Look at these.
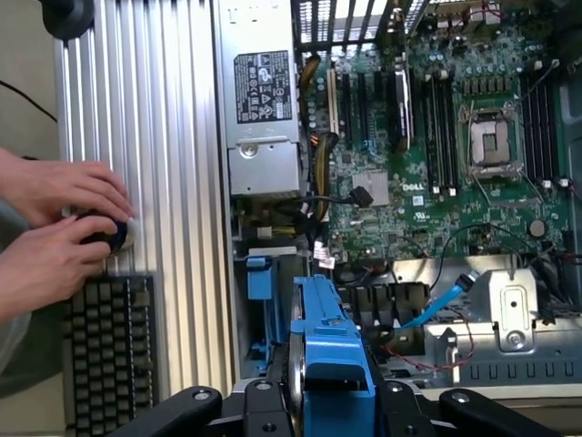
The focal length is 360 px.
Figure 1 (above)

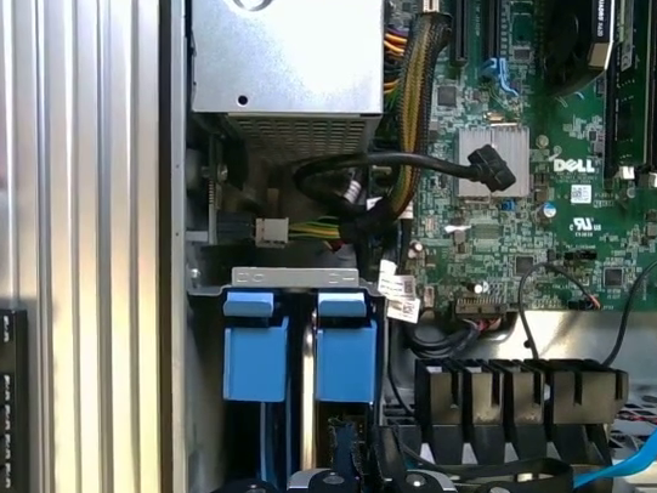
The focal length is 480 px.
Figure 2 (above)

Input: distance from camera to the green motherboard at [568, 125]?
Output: 308 millimeters
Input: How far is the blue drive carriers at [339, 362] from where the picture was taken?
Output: 168 millimeters
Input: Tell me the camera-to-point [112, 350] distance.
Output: 325 millimeters
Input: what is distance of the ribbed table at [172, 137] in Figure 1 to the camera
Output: 508 millimeters
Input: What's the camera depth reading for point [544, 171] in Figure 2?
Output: 308 millimeters
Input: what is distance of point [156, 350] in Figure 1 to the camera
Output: 500 millimeters
